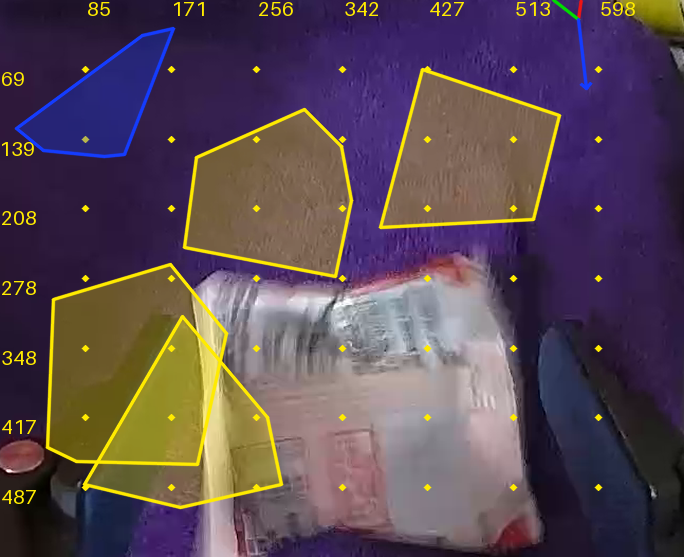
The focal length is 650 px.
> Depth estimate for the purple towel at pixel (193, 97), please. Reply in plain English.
The depth of the purple towel at pixel (193, 97) is 180 mm.
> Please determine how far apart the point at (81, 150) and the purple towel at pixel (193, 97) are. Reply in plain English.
Straight-line distance, the point at (81, 150) to the purple towel at pixel (193, 97): 37 mm.
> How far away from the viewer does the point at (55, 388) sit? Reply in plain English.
The estimated depth of the point at (55, 388) from the camera is 152 mm.
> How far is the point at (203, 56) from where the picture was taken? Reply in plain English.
The camera sees the point at (203, 56) at a depth of 182 mm.
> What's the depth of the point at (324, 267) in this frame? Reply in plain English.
The camera depth at the point at (324, 267) is 162 mm.
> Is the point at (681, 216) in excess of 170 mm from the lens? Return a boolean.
false
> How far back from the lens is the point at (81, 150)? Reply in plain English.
In camera coordinates, the point at (81, 150) has a depth of 177 mm.
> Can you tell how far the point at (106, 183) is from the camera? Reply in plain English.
In this image, the depth of the point at (106, 183) is roughly 173 mm.
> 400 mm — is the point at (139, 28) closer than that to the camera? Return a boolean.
true
